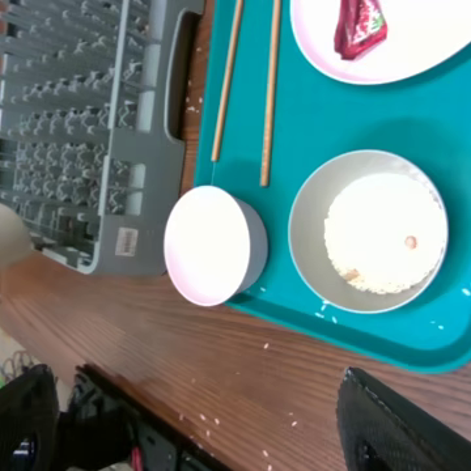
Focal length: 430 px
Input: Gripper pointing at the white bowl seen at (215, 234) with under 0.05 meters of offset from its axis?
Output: No.
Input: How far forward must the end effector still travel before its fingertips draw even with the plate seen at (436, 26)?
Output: Roughly 11.0 inches ahead of the tips.
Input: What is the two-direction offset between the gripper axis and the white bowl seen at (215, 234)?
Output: It's 0.7 inches right and 4.6 inches down in the gripper's frame.
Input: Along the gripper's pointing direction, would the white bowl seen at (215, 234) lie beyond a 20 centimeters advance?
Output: Yes.
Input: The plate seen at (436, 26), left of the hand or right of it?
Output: Right, as far as I can tell.
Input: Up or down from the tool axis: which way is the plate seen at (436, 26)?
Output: In gripper coordinates, pointing straight at the plate seen at (436, 26) requires the gripper to move up.
